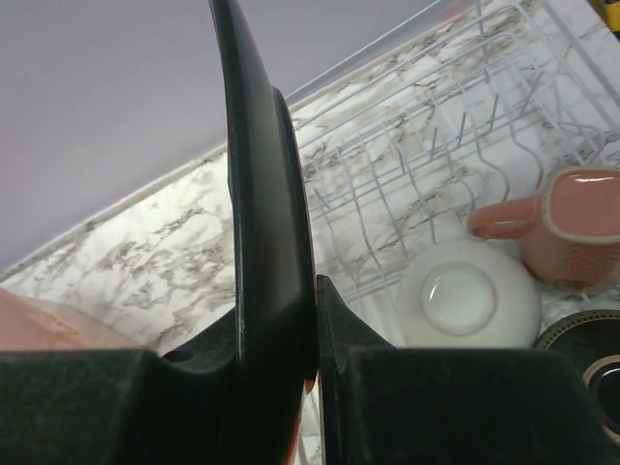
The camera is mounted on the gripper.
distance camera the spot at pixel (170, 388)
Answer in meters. It's roughly 0.042 meters from the lens.
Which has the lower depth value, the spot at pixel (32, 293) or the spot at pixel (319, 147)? The spot at pixel (319, 147).
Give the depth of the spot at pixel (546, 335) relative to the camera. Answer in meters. Approximately 0.281 meters.
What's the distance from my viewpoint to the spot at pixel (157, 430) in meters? The depth is 0.040 meters.
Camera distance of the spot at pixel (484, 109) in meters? Estimated at 0.406 meters.
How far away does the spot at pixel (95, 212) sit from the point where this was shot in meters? About 0.692 meters from the camera.
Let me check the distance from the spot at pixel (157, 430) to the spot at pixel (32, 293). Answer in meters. About 0.872 meters, straight-line.
